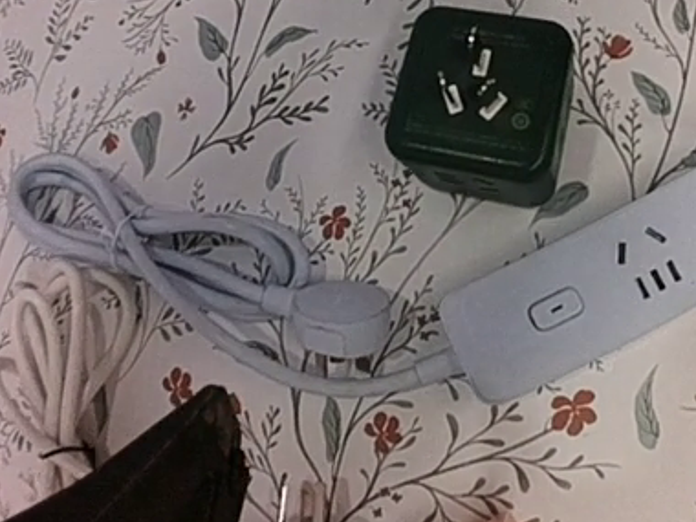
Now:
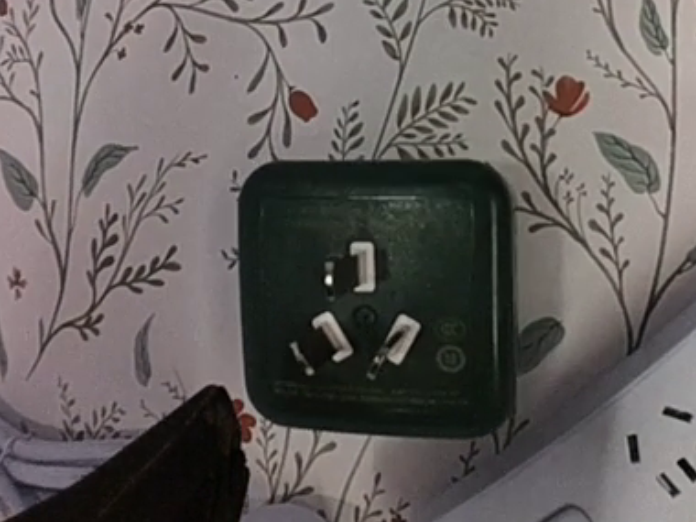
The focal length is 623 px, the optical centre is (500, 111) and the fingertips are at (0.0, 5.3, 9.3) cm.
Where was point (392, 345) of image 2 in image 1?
[488, 105]
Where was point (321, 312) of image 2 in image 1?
[450, 83]
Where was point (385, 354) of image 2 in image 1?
[482, 110]
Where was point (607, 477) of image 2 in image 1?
[599, 271]
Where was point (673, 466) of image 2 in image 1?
[647, 273]
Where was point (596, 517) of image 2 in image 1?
[586, 300]
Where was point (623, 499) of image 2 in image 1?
[608, 290]
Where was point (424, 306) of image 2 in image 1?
[512, 89]
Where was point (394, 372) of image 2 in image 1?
[484, 124]
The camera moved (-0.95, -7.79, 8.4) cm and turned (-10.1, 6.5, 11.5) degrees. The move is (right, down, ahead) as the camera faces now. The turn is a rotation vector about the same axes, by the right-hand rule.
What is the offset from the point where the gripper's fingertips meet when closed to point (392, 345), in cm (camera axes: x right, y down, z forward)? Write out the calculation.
In image 1: (488, 105)
Lens distortion: large, but it mostly cancels out here
With the camera's turn undone = (488, 105) rotated by (10.1, -6.5, -11.5) degrees = (404, 4)
Shift in y = 4 - 345 = -341 px
Pixels from centre = 4 - 111 = -107 px
Depth = (focal length * move down - pixels from centre * move ahead) / shift = (623 * (-7.79) - (-107) * 8.4) / (-341) = (-4853.17 - (-898.8)) / (-341) = -3954.37 / (-341) = 11.6 cm
Right of the camera ~ -2.1 cm
Down from the camera ~ 4.6 cm
Offset = (right, down, depth) - fingertips = (-2.1, 4.6, 11.6) - (0.0, 5.3, 9.3) = (-2.1, -0.7, 2.3) cm
Would the fingertips close on that exact spot? no
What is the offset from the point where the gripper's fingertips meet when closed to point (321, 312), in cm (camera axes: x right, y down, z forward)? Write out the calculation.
In image 1: (450, 83)
Lens distortion: large, but it mostly cancels out here
With the camera's turn undone = (450, 83) rotated by (10.1, -6.5, -11.5) degrees = (360, -11)
Shift in y = -11 - 312 = -323 px
Pixels from centre = -11 - 111 = -122 px
Depth = (focal length * move down - pixels from centre * move ahead) / shift = (623 * (-7.79) - (-122) * 8.4) / (-323) = (-4853.17 - (-1024.8)) / (-323) = -3828.37 / (-323) = 11.9 cm
Right of the camera ~ -3.6 cm
Down from the camera ~ 4.1 cm
Offset = (right, down, depth) - fingertips = (-3.6, 4.1, 11.9) - (0.0, 5.3, 9.3) = (-3.6, -1.2, 2.6) cm
Would the fingertips close on that exact spot? no
